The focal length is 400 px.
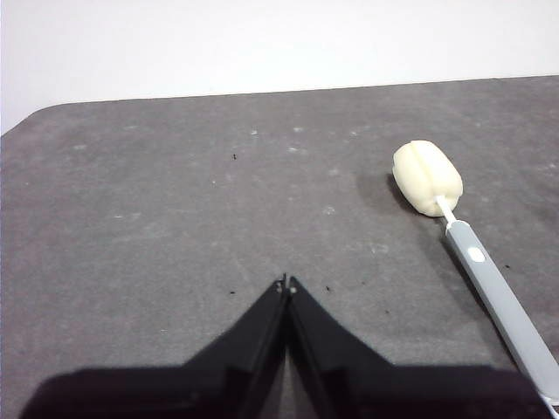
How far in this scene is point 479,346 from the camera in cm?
25.4

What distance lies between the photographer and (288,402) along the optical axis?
0.744 ft

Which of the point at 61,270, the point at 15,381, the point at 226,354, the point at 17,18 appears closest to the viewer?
the point at 226,354

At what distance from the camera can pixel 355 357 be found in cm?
8.2

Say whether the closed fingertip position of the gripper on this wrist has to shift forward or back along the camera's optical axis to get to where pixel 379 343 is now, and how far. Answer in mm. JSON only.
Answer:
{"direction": "forward", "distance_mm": 126}

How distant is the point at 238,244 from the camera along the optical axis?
13.81 inches

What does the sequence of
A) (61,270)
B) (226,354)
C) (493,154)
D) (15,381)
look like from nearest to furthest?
(226,354)
(15,381)
(61,270)
(493,154)

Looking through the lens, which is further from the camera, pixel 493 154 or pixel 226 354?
pixel 493 154

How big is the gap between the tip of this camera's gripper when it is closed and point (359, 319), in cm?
15.9

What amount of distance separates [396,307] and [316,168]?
0.23m

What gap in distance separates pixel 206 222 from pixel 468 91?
1.832 feet

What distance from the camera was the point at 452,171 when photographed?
0.37 metres

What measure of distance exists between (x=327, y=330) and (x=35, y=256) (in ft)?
1.11

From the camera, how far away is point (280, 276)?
314 mm

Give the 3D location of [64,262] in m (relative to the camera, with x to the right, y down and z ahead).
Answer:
(-0.187, 0.044, 0.337)

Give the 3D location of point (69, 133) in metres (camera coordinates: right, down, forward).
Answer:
(-0.319, -0.112, 0.587)

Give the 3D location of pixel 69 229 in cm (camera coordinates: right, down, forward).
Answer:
(-20.6, 1.8, 37.9)

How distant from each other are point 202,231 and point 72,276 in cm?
11.0

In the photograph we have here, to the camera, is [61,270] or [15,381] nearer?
[15,381]

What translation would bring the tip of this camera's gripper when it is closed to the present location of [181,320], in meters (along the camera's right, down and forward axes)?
(-0.074, 0.051, 0.147)

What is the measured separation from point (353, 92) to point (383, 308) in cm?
52.7

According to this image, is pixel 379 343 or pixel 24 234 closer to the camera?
pixel 379 343

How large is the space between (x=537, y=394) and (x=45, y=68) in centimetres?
81.1

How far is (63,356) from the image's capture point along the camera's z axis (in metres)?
0.26

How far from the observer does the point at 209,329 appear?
0.891ft

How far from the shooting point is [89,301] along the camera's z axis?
0.30m

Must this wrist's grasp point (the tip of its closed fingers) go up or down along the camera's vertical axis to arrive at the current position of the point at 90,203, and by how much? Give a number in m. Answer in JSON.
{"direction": "up", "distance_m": 0.034}
